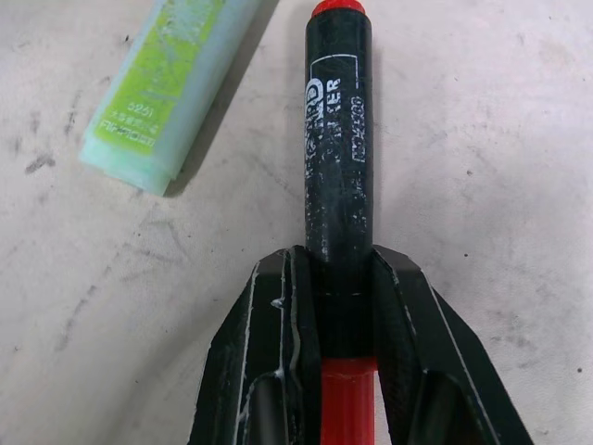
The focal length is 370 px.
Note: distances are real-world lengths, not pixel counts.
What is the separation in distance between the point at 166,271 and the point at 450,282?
78 millimetres

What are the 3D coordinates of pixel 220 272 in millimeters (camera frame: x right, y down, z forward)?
(-19, 13, 99)

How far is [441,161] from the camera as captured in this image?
0.11 m

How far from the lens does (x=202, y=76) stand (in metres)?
0.10

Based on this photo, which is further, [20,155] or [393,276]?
[20,155]

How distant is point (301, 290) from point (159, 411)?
5.0 centimetres

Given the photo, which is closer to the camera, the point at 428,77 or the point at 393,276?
the point at 393,276

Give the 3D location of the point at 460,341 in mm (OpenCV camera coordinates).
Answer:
(30, 21, 64)

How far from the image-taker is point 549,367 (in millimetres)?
98

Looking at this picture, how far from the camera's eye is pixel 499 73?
116mm

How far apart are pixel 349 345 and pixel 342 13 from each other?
0.08 meters

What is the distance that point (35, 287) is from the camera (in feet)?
0.31

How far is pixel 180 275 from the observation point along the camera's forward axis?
98 millimetres

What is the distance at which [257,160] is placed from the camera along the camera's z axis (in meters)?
0.11

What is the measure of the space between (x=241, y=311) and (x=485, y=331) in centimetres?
7.1

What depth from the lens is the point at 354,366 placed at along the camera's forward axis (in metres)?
0.08

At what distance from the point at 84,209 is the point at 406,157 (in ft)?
0.30

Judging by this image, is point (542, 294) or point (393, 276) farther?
point (542, 294)

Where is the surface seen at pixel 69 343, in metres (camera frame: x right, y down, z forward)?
(-0.057, 0.031, 0.092)

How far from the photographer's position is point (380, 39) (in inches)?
4.54
